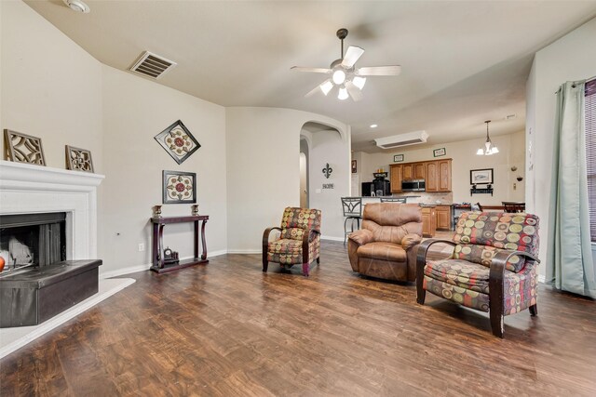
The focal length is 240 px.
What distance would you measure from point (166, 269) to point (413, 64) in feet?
14.6

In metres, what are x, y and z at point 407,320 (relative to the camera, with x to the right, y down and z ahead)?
(0.95, 1.06, 2.05)

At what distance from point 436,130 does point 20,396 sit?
7.68 m

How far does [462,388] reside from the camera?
4.30ft

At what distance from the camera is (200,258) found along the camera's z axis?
4102mm

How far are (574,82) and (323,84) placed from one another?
266cm

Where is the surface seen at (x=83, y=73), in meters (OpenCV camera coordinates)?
(-2.61, -1.52, 2.88)

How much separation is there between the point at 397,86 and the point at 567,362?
3.62 metres

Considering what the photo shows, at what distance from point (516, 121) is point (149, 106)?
7632 millimetres

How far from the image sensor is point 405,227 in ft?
10.8

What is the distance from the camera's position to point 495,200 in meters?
6.85

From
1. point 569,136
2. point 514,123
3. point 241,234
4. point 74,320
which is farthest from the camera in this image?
point 514,123

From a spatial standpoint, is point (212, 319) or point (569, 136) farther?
point (569, 136)

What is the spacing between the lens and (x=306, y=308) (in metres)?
2.30

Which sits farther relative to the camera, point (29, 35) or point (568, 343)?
point (29, 35)

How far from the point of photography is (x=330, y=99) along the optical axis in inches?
171

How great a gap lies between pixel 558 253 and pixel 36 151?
5526 mm

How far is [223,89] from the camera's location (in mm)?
3914

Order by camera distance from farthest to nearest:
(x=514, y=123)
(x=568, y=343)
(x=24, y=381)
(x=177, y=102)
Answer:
(x=514, y=123), (x=177, y=102), (x=568, y=343), (x=24, y=381)

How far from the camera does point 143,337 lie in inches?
71.9

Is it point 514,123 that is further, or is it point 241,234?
point 514,123

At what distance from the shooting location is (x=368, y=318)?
6.86 ft

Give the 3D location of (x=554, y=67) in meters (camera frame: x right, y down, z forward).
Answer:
(3.02, -1.55, 2.79)
